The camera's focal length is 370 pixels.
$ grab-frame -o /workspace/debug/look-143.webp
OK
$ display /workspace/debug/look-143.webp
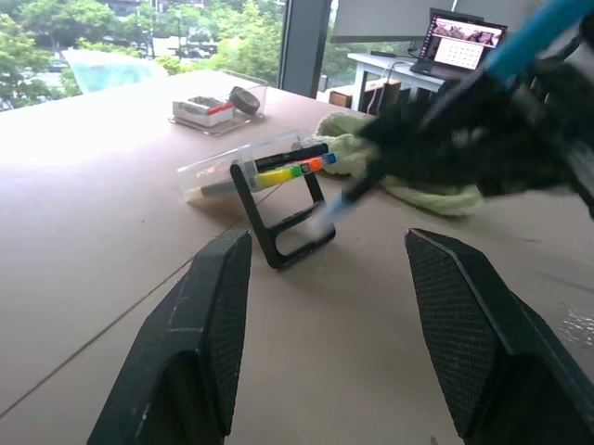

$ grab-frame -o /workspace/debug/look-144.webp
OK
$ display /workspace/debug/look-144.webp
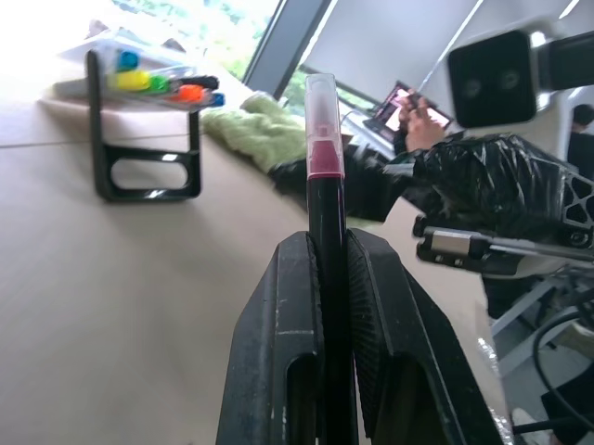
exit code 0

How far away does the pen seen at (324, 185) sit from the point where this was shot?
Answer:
92 millimetres
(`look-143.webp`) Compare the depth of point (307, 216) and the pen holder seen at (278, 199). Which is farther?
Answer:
the pen holder seen at (278, 199)
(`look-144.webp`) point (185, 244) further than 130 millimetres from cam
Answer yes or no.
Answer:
yes
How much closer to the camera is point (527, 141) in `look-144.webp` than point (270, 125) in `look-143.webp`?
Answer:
454 millimetres
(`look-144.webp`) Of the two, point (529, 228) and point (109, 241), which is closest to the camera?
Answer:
point (529, 228)
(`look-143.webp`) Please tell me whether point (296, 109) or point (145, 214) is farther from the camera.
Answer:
point (296, 109)
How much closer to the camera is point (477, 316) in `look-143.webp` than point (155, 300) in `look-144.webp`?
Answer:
130 millimetres
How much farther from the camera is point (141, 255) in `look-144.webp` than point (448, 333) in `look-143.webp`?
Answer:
143 millimetres
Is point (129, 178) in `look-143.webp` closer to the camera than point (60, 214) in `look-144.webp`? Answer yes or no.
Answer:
no
